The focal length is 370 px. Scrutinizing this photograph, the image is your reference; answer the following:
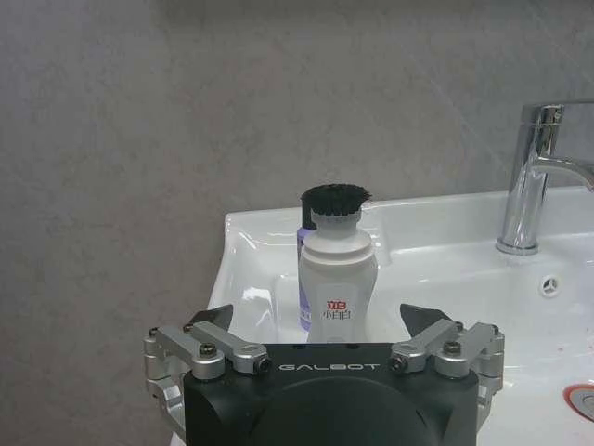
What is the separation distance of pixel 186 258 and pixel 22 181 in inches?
8.86

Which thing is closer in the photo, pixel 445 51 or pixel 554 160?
pixel 554 160

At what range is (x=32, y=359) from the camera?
0.53m

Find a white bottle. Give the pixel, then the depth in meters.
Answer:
(336, 291), 0.187 meters

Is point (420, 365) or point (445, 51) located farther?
point (445, 51)

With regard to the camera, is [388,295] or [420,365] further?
[388,295]

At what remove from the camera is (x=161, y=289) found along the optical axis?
1.729ft

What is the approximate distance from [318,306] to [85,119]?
414 millimetres

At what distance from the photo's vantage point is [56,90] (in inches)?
17.25

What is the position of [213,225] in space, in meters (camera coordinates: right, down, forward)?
(-0.117, -0.004, 0.510)

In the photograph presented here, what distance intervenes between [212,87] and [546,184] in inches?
17.35

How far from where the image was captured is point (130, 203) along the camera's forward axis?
1.600 ft

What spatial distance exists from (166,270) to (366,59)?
1.299ft

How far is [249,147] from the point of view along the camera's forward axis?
48.6 centimetres

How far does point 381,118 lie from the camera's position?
497 millimetres

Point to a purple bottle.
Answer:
[304,311]

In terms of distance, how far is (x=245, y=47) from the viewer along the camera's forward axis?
0.45m

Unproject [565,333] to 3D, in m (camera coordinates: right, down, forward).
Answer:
(0.338, 0.131, 0.455)

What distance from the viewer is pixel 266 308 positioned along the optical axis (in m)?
0.40
